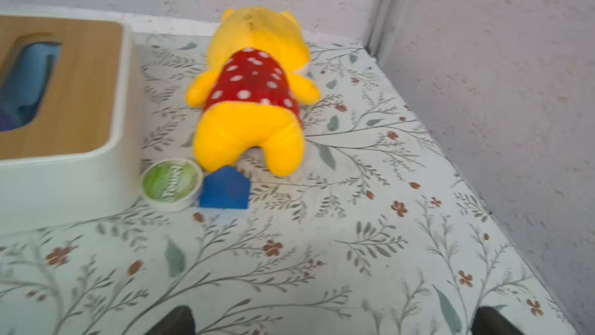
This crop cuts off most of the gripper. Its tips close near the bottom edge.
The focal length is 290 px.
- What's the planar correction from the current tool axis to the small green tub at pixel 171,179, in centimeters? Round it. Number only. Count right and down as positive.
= [-14, 3]
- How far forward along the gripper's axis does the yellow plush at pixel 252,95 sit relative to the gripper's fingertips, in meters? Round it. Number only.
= 0.18
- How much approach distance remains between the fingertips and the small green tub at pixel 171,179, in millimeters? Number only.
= 144
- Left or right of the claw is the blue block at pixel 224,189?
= left
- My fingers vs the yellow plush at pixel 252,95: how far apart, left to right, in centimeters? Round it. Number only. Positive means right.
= -7
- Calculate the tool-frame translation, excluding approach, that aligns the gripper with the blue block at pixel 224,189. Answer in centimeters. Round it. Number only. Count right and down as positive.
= [-10, 4]
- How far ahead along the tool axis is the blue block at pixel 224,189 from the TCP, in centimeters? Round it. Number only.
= 15
